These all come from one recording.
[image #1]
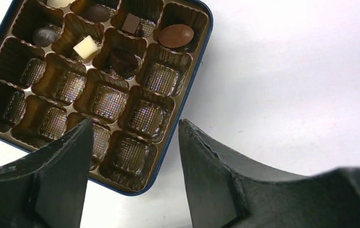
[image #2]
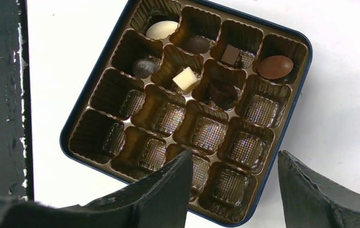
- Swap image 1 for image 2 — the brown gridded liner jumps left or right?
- right
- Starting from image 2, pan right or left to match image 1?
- right
